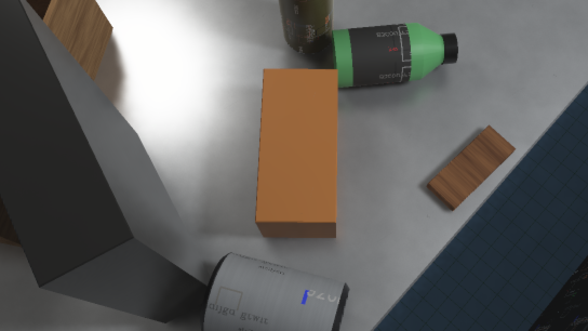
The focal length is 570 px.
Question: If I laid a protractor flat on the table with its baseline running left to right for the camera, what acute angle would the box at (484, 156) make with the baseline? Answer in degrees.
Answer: Approximately 42°.

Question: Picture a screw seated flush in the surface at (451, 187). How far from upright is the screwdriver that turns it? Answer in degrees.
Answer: Approximately 0°.

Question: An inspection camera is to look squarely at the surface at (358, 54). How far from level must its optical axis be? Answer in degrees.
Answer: Approximately 64°.

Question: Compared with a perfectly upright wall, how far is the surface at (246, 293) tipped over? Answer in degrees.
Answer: Approximately 85°.

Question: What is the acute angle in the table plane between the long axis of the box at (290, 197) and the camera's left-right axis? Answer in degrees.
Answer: Approximately 88°.

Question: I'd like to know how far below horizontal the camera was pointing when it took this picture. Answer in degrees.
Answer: Approximately 69°.

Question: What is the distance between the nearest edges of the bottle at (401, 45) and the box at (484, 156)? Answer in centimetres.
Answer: Approximately 7.0 cm.

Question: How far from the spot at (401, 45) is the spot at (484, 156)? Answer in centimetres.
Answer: Approximately 13.3 cm.

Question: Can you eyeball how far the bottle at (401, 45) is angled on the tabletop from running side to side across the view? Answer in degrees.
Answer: Approximately 5°.

